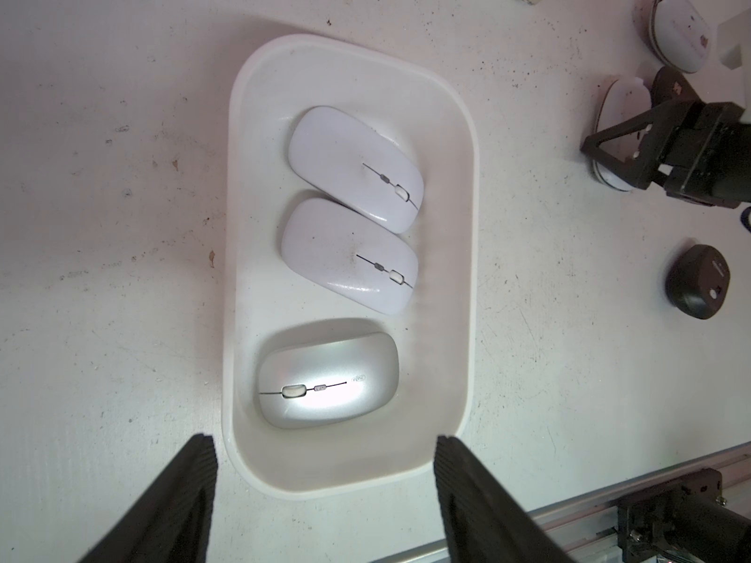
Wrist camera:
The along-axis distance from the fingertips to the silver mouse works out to 10.4 cm.
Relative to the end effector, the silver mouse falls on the left.
